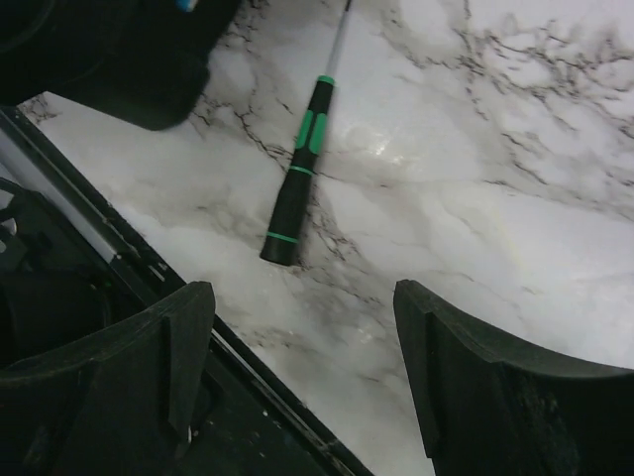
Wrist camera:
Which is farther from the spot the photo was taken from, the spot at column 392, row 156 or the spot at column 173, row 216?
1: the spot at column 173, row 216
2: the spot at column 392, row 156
1

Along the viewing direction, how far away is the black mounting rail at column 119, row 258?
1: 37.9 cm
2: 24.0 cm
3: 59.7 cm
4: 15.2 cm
2

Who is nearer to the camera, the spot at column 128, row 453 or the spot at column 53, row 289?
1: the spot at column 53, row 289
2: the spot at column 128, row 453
2

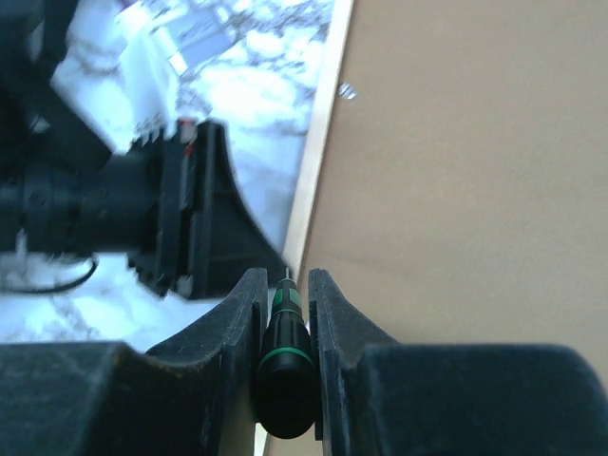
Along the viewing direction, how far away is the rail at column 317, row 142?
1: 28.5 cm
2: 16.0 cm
1

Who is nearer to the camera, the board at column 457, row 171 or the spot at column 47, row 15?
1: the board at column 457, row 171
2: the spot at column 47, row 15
1

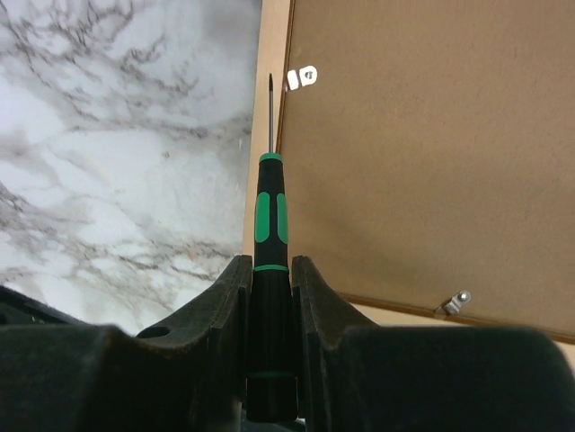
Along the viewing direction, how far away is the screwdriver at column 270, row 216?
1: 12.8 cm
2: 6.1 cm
1

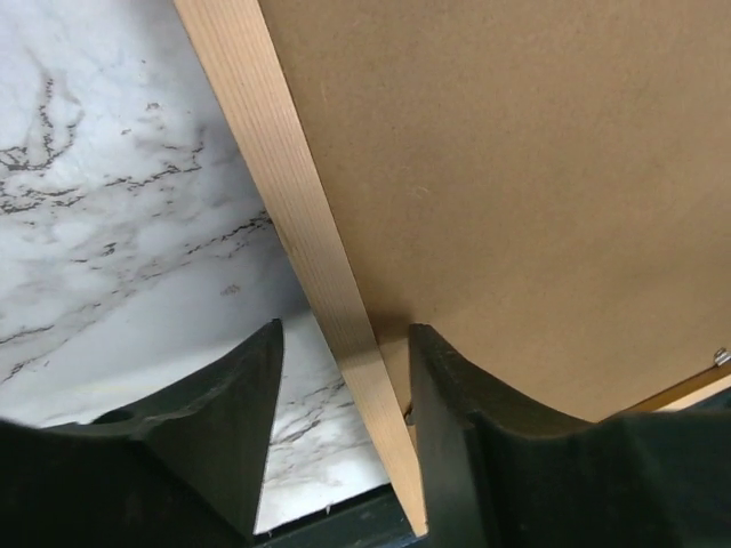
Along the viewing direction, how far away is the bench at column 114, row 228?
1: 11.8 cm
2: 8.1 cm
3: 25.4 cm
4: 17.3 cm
1

